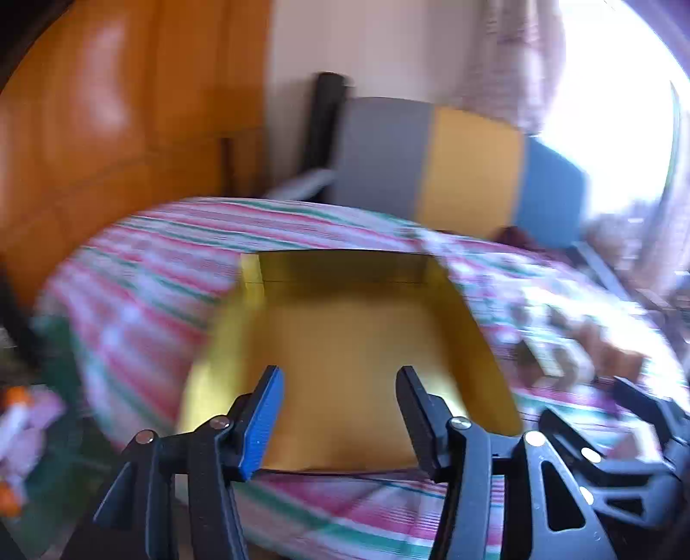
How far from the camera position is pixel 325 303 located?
349 mm

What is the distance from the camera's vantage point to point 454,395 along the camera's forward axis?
0.245 metres

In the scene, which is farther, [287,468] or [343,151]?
[343,151]

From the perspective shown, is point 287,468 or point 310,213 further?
point 310,213

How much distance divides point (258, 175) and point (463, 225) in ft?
3.541

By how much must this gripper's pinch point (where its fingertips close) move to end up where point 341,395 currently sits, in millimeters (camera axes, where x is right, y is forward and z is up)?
(2, 113, -56)

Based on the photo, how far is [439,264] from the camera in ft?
1.151

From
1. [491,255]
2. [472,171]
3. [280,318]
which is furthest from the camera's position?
[472,171]

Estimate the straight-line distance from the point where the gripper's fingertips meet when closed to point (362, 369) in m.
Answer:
0.146

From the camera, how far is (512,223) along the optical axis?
856 mm

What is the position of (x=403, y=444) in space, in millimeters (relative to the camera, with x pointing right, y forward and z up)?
(57, 205, -126)

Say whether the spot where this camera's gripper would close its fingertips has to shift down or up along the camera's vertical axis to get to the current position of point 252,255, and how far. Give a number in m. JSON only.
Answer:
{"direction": "up", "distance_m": 0.098}

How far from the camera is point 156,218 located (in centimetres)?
58.4

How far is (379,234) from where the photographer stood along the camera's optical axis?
52.1cm

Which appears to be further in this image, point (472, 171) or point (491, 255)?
point (472, 171)

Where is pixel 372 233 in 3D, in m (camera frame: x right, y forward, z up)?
(0.068, 0.523, 0.137)

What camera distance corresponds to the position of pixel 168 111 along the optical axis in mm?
608

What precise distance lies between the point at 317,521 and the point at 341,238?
1.490 feet

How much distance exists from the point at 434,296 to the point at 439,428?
12.30 inches

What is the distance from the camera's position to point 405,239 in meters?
0.512

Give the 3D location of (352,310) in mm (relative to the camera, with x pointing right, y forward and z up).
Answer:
(17, 340, -12)

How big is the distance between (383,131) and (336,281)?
835 mm

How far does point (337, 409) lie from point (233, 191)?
122.1 cm

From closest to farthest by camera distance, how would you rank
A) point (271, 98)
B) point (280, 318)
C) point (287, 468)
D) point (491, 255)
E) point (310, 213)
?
point (287, 468) → point (280, 318) → point (491, 255) → point (310, 213) → point (271, 98)

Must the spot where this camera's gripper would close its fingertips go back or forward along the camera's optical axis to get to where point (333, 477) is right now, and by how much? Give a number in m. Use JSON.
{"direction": "forward", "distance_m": 0.048}

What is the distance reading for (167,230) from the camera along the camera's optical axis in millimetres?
523

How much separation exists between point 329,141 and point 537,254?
948 mm
